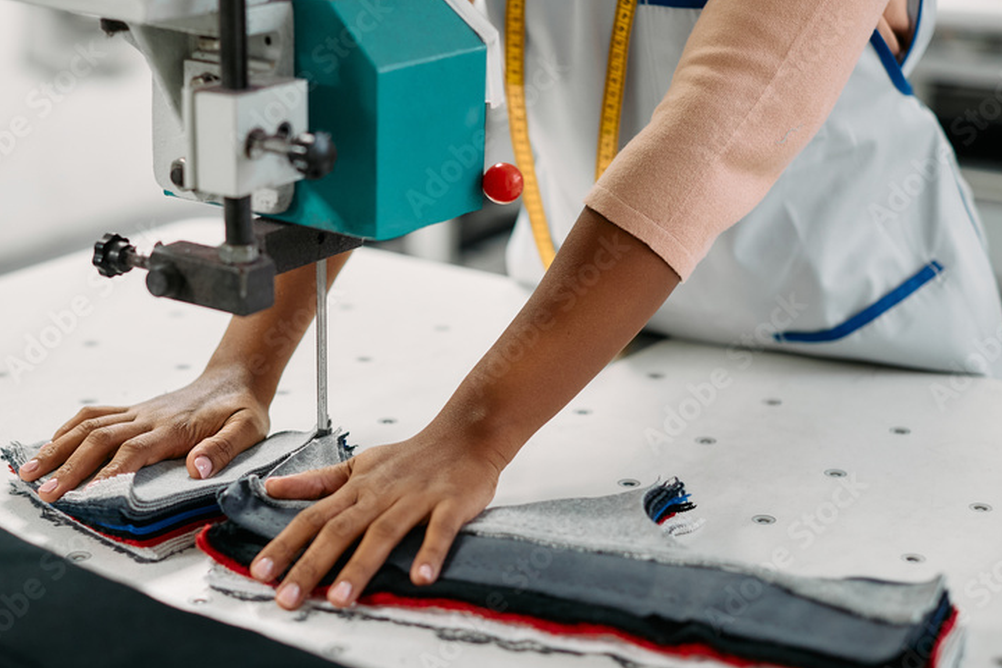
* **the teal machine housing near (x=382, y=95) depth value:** 1.184 meters
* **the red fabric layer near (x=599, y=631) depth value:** 1.206 meters
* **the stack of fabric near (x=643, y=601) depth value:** 1.201 meters
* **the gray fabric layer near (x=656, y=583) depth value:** 1.211 meters
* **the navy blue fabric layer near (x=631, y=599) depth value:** 1.205 meters
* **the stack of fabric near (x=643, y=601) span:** 0.442 meters
